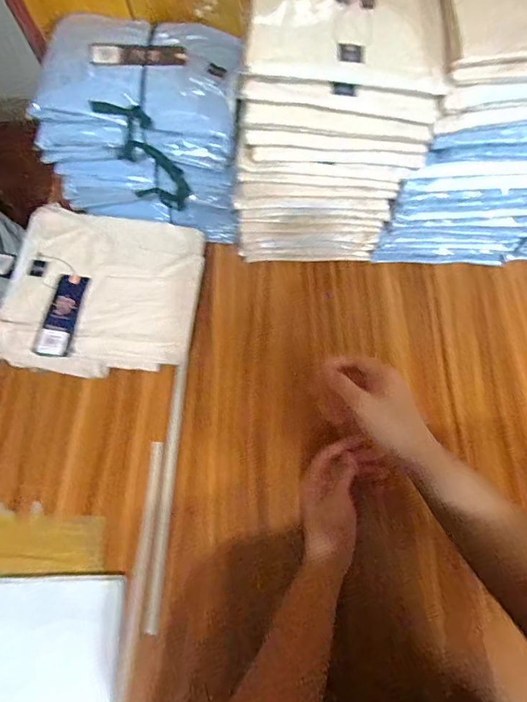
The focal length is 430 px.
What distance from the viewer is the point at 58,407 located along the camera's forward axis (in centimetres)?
64.5

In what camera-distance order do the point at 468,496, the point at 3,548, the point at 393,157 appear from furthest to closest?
1. the point at 3,548
2. the point at 393,157
3. the point at 468,496

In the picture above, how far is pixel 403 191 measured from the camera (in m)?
0.552

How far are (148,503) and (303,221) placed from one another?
45.2cm

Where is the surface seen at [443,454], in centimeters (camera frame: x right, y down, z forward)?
(17.7, 10.1, 42.1)

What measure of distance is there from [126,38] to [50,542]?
26.56 inches

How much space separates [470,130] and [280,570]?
57.1 centimetres

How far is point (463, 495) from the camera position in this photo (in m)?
0.403

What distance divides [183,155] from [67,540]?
0.532m

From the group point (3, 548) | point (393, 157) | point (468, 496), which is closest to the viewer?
point (468, 496)

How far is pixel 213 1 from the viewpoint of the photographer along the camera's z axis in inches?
23.12

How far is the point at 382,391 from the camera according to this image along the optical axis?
0.448 m

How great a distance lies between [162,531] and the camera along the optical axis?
0.576 m

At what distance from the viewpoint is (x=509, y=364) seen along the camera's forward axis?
2.041 feet

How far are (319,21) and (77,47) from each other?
0.311m

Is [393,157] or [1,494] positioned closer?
[393,157]

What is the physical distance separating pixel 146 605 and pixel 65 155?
590 millimetres

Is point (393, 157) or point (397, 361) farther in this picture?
point (397, 361)

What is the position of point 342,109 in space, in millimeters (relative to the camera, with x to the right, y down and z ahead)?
(88, -268, 455)

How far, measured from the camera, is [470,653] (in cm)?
50.3

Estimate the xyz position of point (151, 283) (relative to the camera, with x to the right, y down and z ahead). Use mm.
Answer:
(-156, -95, 591)

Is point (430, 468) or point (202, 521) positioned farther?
point (202, 521)

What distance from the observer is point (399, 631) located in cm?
53.7
